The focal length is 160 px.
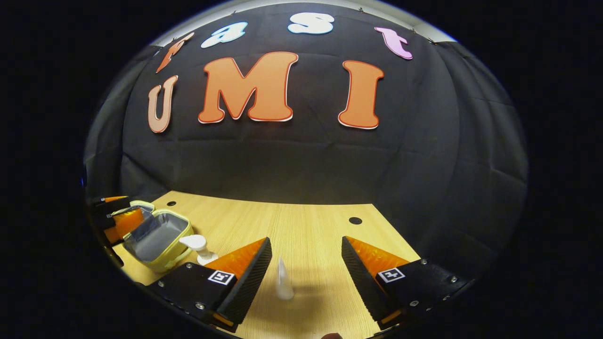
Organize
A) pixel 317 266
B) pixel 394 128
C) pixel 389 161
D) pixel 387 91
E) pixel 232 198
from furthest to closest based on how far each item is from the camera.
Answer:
pixel 232 198 → pixel 389 161 → pixel 394 128 → pixel 387 91 → pixel 317 266

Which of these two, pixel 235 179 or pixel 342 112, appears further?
pixel 235 179

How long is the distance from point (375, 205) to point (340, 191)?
0.708 ft

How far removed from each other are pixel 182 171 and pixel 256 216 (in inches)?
16.78

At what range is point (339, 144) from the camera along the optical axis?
510 millimetres

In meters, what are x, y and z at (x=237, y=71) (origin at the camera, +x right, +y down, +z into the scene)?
(-0.222, -0.394, 0.366)

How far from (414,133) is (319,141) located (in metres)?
0.431

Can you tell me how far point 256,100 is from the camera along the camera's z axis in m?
0.421

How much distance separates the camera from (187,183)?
0.559 metres

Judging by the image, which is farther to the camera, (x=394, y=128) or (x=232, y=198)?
(x=232, y=198)

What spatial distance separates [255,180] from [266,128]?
22.7 cm

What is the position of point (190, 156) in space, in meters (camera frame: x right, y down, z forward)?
(-0.466, -0.081, 0.501)

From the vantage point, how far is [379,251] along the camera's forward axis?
103 mm

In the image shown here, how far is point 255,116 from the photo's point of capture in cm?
44.6

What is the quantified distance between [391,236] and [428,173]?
0.346m

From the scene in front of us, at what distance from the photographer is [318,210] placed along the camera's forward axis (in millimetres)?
588

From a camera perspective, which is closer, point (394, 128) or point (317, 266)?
point (317, 266)

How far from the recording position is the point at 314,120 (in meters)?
0.468

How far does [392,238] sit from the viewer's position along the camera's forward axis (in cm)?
39.6

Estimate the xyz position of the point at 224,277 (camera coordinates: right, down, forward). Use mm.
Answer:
(-49, 73, 62)

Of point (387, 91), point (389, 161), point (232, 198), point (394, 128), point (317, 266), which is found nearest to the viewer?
point (317, 266)

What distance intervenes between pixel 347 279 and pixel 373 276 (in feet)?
0.963

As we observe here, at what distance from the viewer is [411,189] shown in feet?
1.824
